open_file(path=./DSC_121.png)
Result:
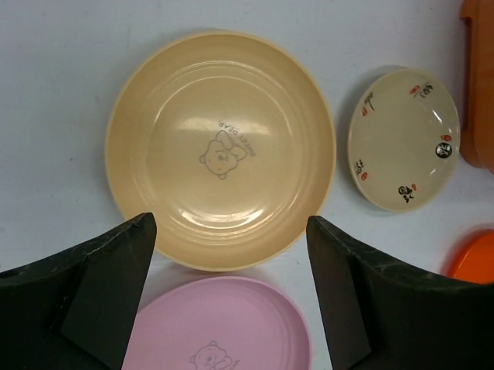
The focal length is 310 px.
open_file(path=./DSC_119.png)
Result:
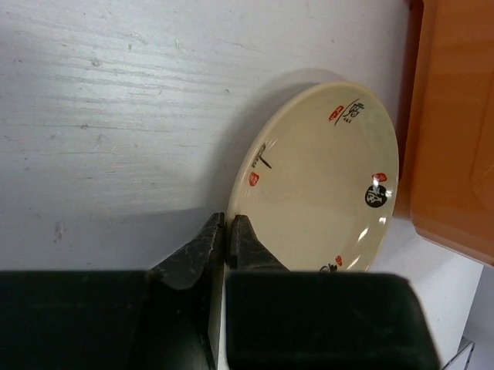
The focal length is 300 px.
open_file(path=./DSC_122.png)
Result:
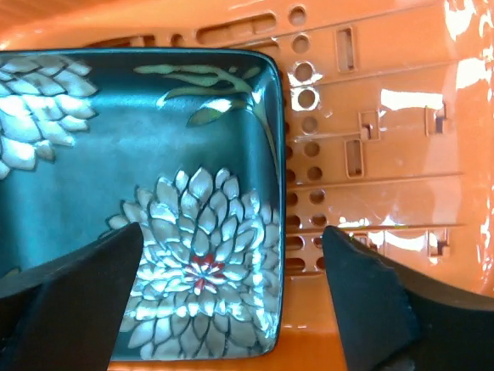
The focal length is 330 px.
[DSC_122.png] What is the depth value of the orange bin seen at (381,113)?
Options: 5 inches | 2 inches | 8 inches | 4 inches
8 inches
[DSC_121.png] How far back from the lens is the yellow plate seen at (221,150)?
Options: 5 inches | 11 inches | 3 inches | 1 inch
11 inches
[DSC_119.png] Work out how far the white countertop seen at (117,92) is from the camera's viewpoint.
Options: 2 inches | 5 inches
5 inches
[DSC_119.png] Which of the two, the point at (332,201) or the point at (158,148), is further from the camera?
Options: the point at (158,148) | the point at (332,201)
the point at (332,201)
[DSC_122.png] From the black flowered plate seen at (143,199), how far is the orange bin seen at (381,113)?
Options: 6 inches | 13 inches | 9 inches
6 inches
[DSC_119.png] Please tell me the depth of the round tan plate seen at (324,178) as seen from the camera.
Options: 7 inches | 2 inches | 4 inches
7 inches
